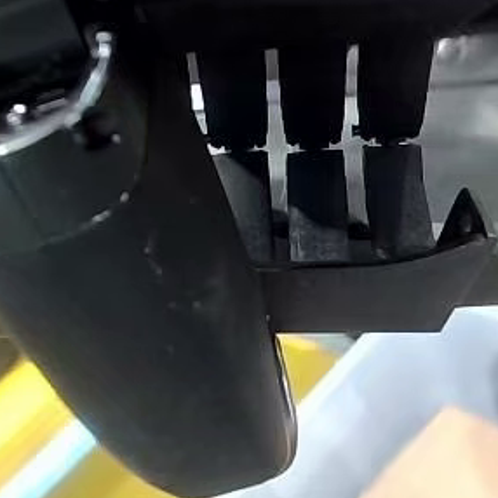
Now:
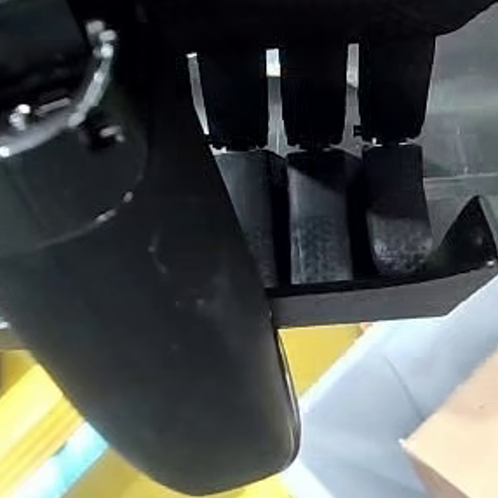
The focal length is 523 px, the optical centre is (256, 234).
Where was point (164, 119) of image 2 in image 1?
on the gripper
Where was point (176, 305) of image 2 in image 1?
on the gripper
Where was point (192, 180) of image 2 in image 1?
on the gripper
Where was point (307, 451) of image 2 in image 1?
out of view
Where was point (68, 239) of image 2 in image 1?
on the gripper
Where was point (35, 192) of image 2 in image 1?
on the gripper
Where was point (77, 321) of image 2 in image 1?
on the gripper
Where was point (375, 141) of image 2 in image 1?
on the gripper
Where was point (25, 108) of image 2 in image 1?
on the gripper
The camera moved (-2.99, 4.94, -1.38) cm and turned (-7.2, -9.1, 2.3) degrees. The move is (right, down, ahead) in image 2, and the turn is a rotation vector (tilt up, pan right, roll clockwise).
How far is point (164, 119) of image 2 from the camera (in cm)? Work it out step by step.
Match in image 1: it moves with the camera, so can't triangulate
Estimated depth ≈ 6.3 cm
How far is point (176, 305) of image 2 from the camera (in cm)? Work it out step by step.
Match in image 1: it moves with the camera, so can't triangulate
Estimated depth ≈ 7.0 cm
